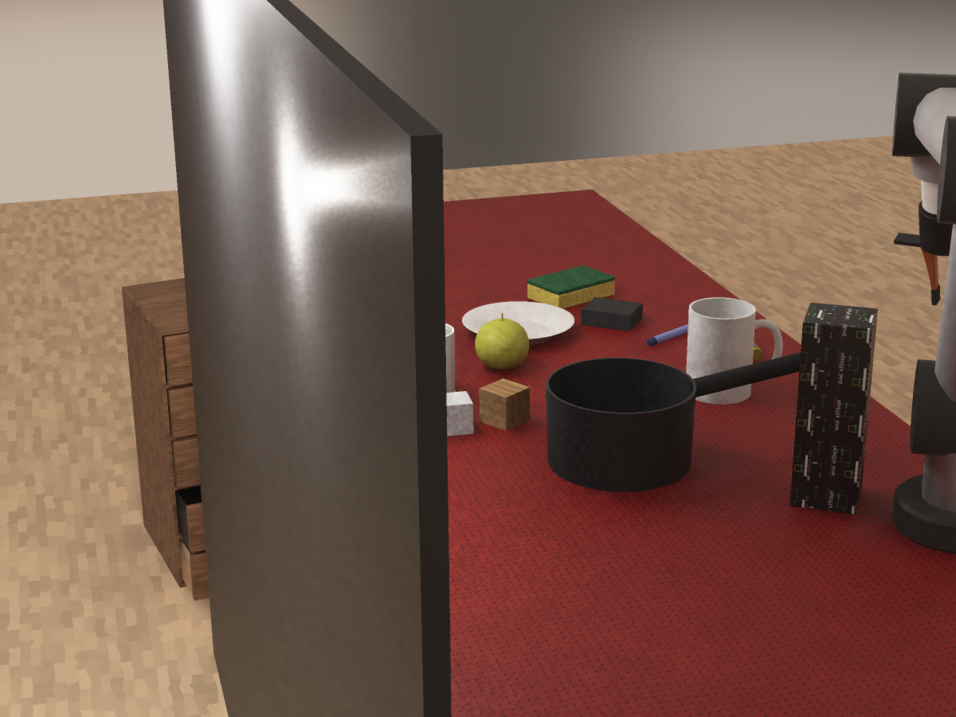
How far is point (706,307) from where the picture was taken?

About 2.02 meters.

Estimate how far from the lens the block at (459,413) is.

About 1.89 meters.

Not the pixel distance, the real one: how far is the sponge at (570,287) from the block at (459,413)?

About 0.49 meters.

The pen at (668,335) and point (276,293): which of them is farther from the lens?

The pen at (668,335).

How far is the sponge at (570,287) from me, looking through this camera?

About 2.32 meters.

